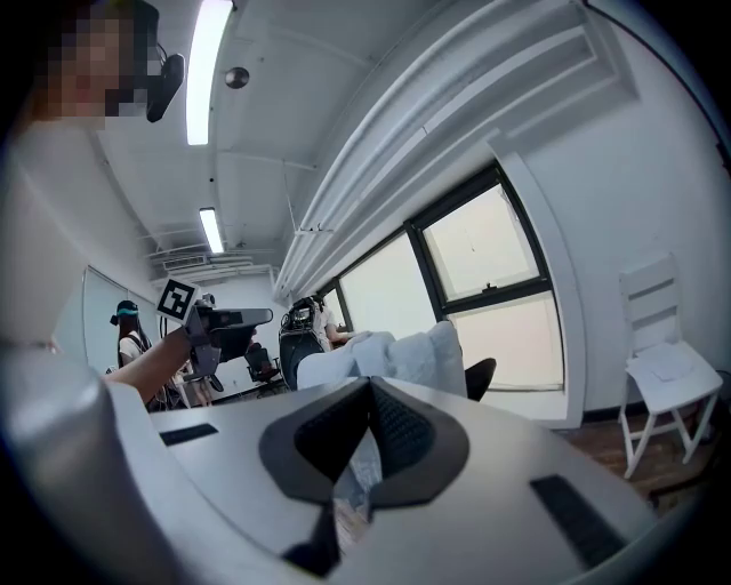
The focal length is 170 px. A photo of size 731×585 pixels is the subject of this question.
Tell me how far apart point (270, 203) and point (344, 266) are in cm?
182.0

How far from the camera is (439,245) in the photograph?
142.1 cm

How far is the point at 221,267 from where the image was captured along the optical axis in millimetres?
3014

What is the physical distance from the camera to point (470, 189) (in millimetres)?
1058

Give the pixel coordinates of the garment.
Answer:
(400, 349)

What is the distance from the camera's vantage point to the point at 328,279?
2.893 meters

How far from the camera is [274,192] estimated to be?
2399mm

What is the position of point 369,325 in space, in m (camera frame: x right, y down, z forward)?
(0.018, 0.466, 2.448)

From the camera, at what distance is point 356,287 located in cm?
254.4

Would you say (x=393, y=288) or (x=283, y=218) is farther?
(x=283, y=218)

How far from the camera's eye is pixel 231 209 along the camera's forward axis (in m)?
2.324

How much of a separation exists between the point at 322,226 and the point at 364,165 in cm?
79.8

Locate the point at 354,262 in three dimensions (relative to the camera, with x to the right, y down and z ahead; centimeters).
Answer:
(-19.1, -43.0, 240.0)

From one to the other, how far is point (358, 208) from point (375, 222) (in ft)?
0.714

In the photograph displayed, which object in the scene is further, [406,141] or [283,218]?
[283,218]

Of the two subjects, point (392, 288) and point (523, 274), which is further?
point (392, 288)

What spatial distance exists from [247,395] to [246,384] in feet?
0.909

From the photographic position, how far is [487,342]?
47.70 inches
